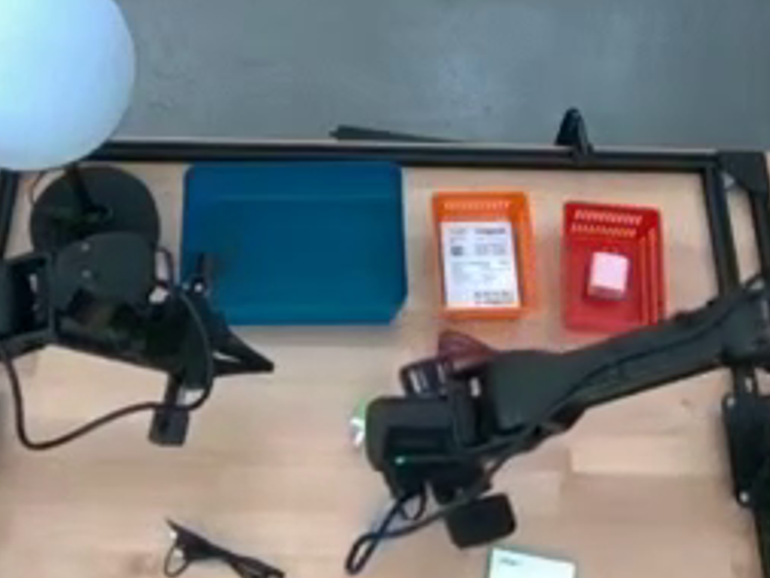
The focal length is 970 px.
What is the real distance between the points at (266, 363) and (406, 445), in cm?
16.5
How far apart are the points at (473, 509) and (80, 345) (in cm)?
39.5
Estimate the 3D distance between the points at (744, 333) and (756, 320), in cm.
1.4
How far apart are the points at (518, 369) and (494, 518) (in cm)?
20.9
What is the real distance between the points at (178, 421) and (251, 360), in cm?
10.2
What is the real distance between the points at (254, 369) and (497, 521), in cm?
27.4
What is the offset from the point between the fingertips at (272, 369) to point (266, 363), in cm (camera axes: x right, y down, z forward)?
-0.5, -0.6, -0.9
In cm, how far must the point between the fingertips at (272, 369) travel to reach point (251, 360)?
2.3
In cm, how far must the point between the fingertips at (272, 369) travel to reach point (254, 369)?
2.3
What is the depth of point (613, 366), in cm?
73.6
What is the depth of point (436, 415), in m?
0.820
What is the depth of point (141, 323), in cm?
84.0
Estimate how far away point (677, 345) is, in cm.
70.8
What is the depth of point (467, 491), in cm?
93.5
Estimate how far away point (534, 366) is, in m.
0.774
